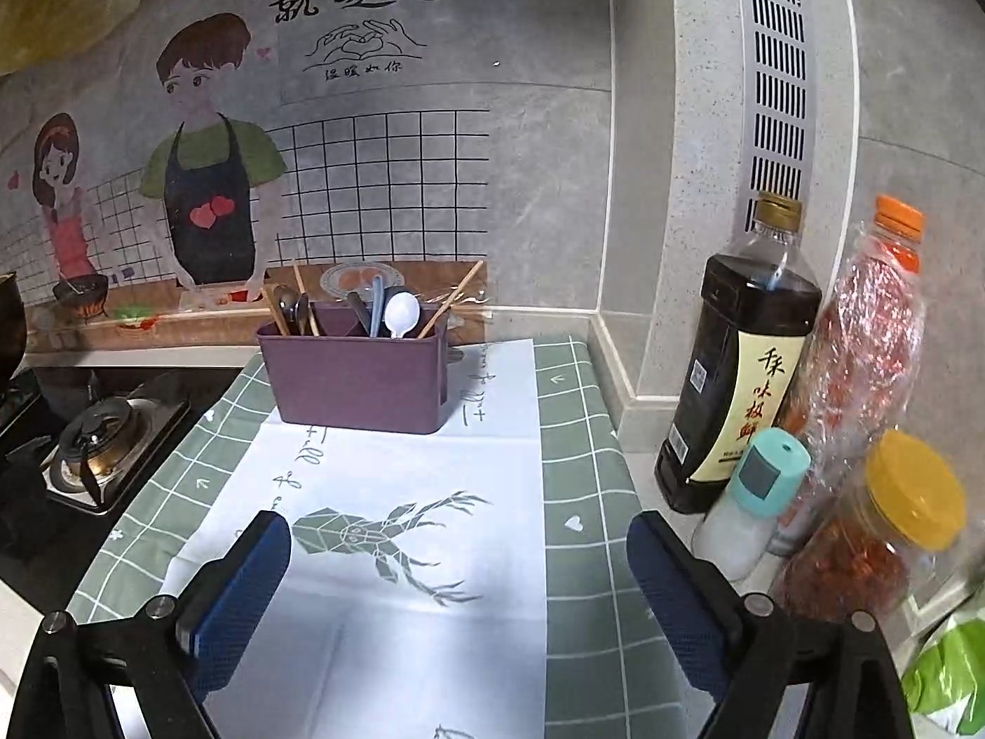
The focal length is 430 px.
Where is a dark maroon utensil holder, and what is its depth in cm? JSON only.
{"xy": [345, 380], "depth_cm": 40.8}
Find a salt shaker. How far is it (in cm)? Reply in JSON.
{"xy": [735, 535], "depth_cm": 25.4}
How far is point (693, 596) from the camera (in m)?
0.072
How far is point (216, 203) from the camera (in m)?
0.501
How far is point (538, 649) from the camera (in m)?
0.243
